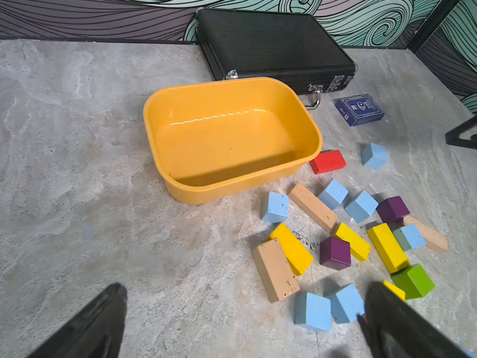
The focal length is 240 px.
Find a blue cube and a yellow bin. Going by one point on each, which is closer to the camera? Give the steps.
Blue cube: pixel (312, 306), depth ≈ 26.8 cm
Yellow bin: pixel (234, 134), depth ≈ 41.0 cm
Depths: 26.8 < 41.0
Answer: blue cube
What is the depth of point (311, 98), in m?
0.520
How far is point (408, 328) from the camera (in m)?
0.070
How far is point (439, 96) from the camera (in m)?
0.659
